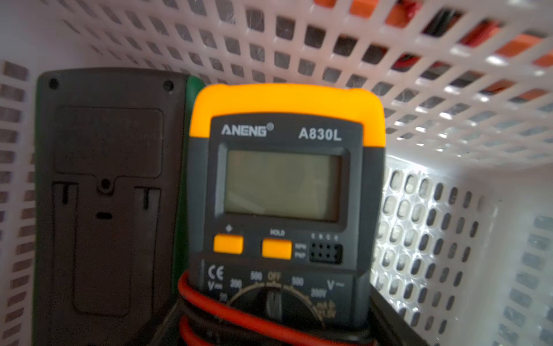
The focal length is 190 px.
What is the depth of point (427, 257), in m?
0.128
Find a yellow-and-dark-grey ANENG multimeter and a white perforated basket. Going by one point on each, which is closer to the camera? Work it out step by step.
Yellow-and-dark-grey ANENG multimeter: pixel (285, 168), depth ~ 7.1 cm
White perforated basket: pixel (463, 269), depth ~ 12.8 cm
Depths: 7.1 < 12.8
Closer to the camera: yellow-and-dark-grey ANENG multimeter
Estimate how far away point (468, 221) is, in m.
0.127
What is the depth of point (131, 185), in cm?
9.4
